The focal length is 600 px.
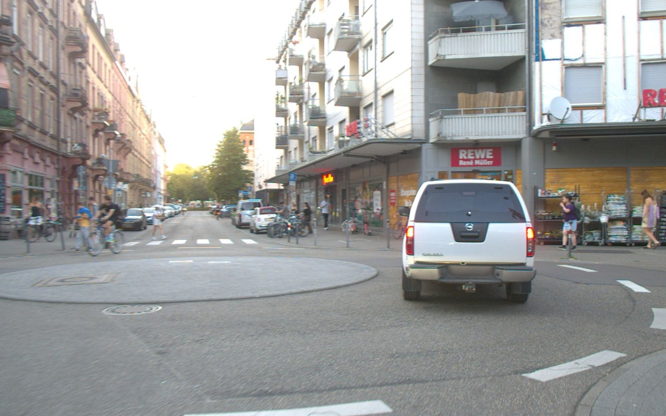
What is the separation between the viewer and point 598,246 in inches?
728

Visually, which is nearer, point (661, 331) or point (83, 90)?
point (661, 331)

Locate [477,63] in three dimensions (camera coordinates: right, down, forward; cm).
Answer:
(531, -506, 2212)

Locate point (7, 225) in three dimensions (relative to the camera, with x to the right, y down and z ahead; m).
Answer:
(-13.64, 0.69, 25.24)

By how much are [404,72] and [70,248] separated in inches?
551

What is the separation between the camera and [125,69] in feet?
237

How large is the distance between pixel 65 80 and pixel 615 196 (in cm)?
3276

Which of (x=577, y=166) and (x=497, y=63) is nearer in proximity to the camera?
(x=577, y=166)

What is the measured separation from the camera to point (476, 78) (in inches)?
901

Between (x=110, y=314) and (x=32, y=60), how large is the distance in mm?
26904

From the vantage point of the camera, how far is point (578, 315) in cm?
803

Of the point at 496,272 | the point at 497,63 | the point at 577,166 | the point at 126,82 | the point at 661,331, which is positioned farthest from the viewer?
the point at 126,82

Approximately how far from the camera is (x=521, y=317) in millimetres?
7847

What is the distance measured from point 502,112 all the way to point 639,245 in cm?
609

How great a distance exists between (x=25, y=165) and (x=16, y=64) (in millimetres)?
4576

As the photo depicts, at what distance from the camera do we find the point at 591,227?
19.9 metres

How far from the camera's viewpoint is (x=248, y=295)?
928 cm

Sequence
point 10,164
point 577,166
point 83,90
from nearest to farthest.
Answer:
point 577,166
point 10,164
point 83,90

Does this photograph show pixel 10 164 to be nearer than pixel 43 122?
Yes

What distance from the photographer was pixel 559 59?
2054 cm

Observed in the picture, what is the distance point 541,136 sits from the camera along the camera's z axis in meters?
20.5

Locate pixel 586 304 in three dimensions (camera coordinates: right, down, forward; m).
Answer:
(3.65, 1.32, 8.68)

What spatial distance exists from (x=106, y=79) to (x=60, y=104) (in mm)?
21374
